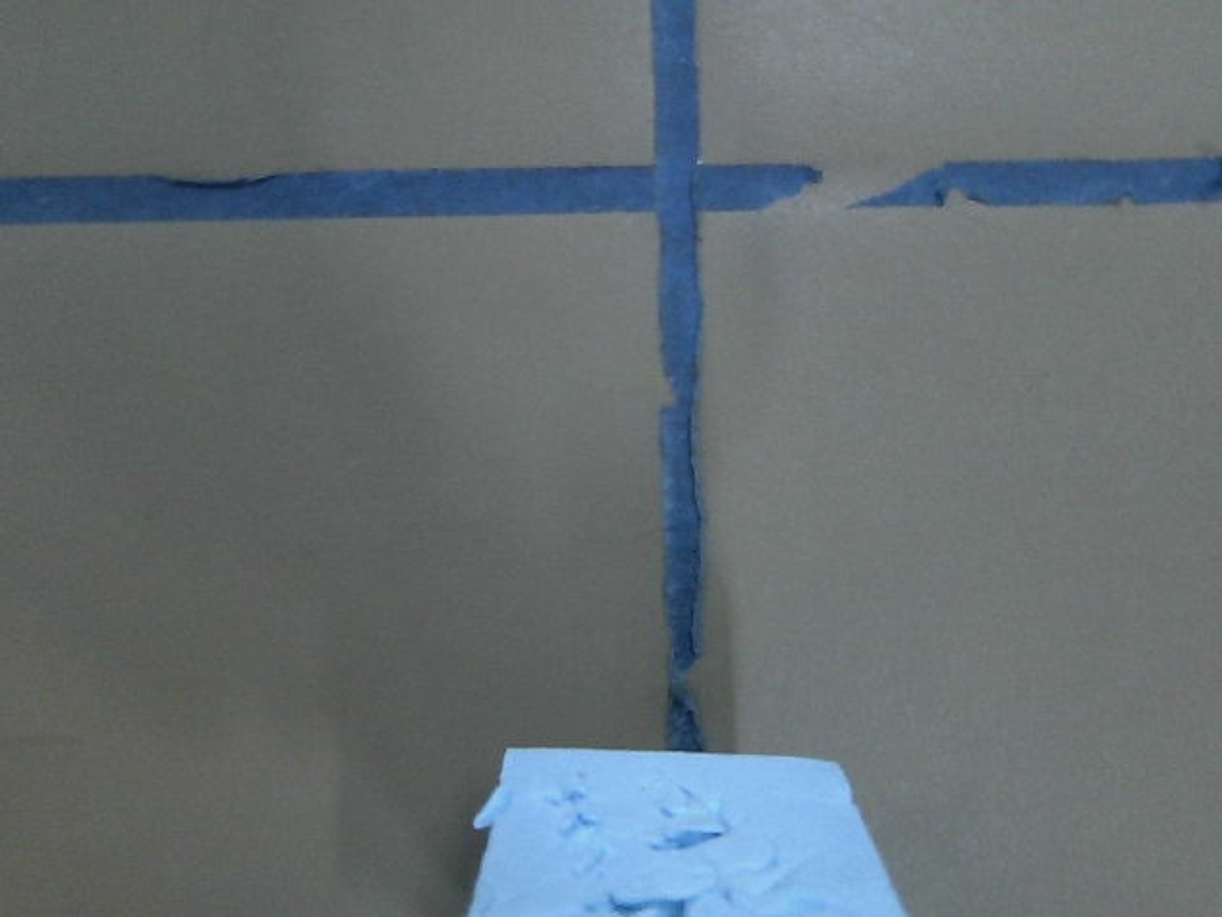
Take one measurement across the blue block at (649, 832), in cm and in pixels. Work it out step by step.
Real size ≈ 6.0 cm
Opposite edges: (491, 832), (867, 832)
Size in the image = 867 - 491 = 376 px
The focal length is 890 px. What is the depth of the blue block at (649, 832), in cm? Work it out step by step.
Depth = focal length × real size / size in the image = 890 × 6.0 / 376 = 14.2 cm
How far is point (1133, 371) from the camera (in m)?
0.20
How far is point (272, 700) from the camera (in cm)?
19.2
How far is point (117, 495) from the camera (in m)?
0.19
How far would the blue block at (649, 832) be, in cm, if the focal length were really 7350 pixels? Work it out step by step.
Depth = focal length × real size / size in the image = 7350 × 6.0 / 376 = 117.3 cm
